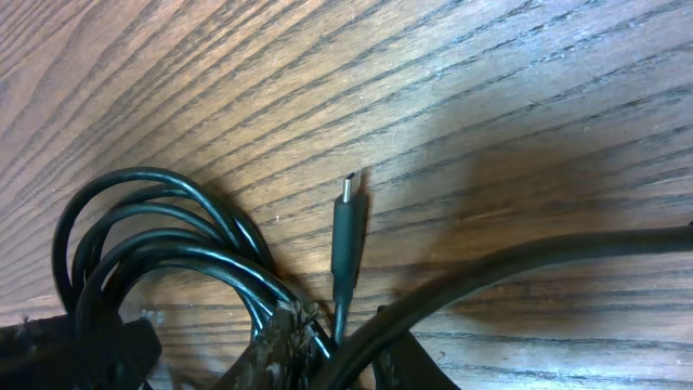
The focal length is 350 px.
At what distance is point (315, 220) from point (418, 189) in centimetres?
3.6

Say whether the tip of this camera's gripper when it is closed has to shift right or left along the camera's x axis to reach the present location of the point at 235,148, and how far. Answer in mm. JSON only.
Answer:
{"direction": "left", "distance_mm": 39}

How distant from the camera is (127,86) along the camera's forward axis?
0.15 metres

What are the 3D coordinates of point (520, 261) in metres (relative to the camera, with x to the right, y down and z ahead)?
(0.045, 0.018, 0.090)

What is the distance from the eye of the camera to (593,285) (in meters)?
0.09

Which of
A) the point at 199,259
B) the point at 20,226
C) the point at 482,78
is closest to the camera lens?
the point at 482,78

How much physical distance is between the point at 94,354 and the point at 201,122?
0.08 m

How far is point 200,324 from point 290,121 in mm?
96

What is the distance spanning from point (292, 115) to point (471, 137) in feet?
0.18

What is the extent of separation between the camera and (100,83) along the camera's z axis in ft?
0.50

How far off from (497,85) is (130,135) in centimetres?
14.4

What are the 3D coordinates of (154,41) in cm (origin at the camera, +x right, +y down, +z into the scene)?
(-7.4, -5.9, 13.6)

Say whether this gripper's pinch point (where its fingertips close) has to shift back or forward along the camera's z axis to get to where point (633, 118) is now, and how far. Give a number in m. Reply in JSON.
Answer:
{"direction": "back", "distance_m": 0.017}

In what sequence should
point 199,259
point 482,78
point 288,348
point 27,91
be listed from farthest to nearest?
point 27,91 > point 199,259 > point 482,78 > point 288,348

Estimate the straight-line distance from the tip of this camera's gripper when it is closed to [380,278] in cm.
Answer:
2.1

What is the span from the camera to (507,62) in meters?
0.09

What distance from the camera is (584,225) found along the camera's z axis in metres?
0.09

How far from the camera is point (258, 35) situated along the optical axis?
0.12 metres

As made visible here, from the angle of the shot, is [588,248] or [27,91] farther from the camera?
[27,91]

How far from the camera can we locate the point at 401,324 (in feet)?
0.26

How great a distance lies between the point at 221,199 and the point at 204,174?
0.041 ft

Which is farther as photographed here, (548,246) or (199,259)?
(199,259)

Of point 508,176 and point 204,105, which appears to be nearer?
point 508,176

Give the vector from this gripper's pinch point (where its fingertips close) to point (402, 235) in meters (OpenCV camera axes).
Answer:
(0.018, -0.022, 0.010)

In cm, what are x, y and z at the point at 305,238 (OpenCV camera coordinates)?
(-1.3, 1.5, 11.9)

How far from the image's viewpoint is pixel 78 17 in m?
0.15

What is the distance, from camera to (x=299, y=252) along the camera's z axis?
0.12 m
